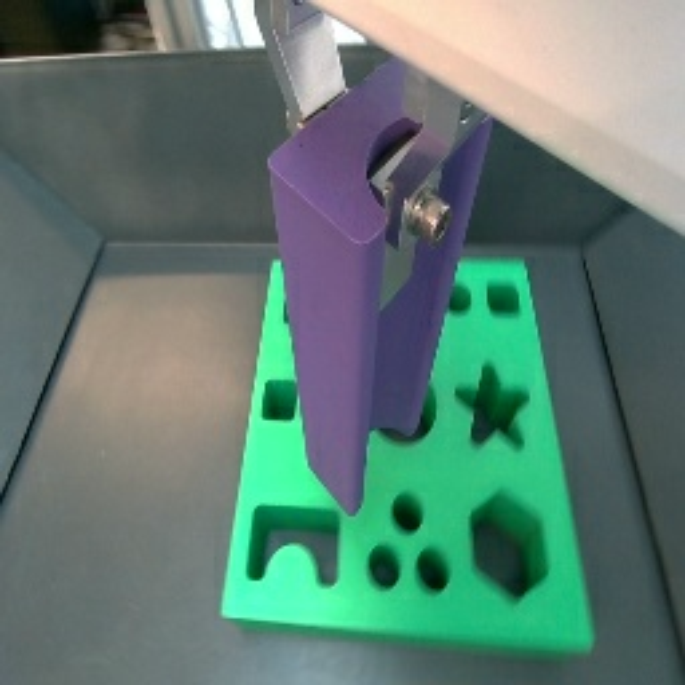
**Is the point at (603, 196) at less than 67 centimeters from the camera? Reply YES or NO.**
YES

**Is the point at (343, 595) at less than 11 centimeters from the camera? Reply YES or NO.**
NO

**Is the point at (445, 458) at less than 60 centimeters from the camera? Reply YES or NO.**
YES

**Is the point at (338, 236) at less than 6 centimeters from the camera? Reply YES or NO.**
NO

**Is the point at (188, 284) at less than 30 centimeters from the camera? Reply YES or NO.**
NO

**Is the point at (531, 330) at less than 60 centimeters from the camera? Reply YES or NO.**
YES

